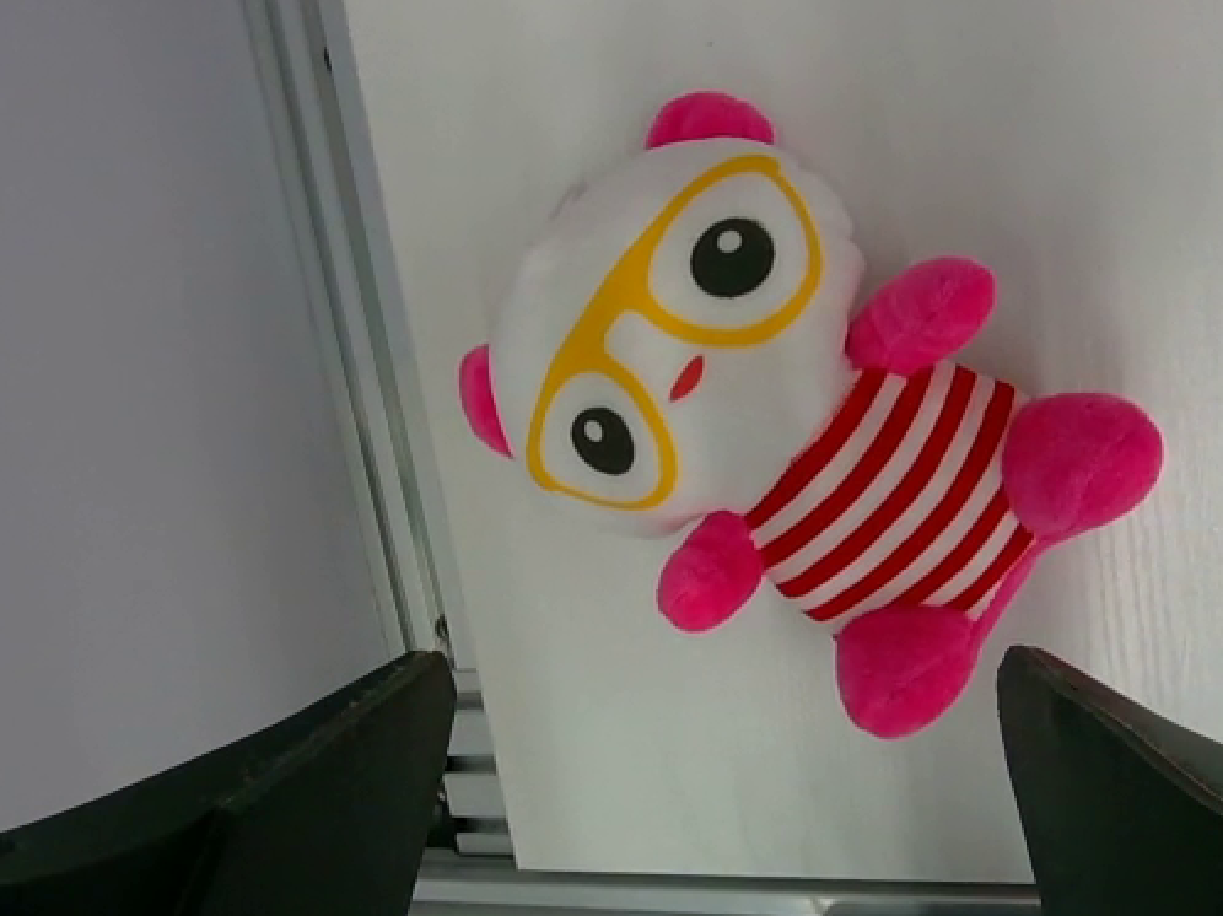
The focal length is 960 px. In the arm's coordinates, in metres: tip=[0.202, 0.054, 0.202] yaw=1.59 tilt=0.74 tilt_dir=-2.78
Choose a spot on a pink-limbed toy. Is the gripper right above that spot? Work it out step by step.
Pink-limbed toy: at (875, 489)
Where the gripper would land: (862, 541)
Gap right in the image ≈ 0.003 m
Gap up in the image ≈ 0.015 m
Image right, in the arm's axes = (cos(yaw), sin(yaw)) = (cos(1.59), sin(1.59)) = (-0.019, 1.000)
Image up, in the arm's axes = (-sin(yaw), cos(yaw)) = (-1.000, -0.019)
Move = gap right × image right + gap up × image up = 0.003 × (-0.019, 1.000) + 0.015 × (-1.000, -0.019) = (-0.015, 0.003) m
Goal = tip + move = (0.202, 0.054) + (-0.015, 0.003) = (0.187, 0.057) m
Length of the move = √((-0.015)² + 0.003²) = 0.015 m
Lined up (within 0.02 m)? 0.015 < 0.02, so yes
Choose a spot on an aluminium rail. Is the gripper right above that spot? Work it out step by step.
Aluminium rail: at (654, 907)
Where the gripper would land: (862, 541)
Gap right in the image ≈ -0.095 m
Gap up in the image ≈ -0.167 m
Image right, in the arm's axes = (cos(yaw), sin(yaw)) = (cos(1.59), sin(1.59)) = (-0.019, 1.000)
Image up, in the arm's axes = (-sin(yaw), cos(yaw)) = (-1.000, -0.019)
Move = gap right × image right + gap up × image up = -0.095 × (-0.019, 1.000) + (-0.167) × (-1.000, -0.019) = (0.169, -0.092) m
Goal = tip + move = (0.202, 0.054) + (0.169, -0.092) = (0.371, -0.038) m
Length of the move = √(0.169² + (-0.092)²) = 0.192 m
Lined up (within 0.02 m)? 0.192 ≥ 0.02, so no
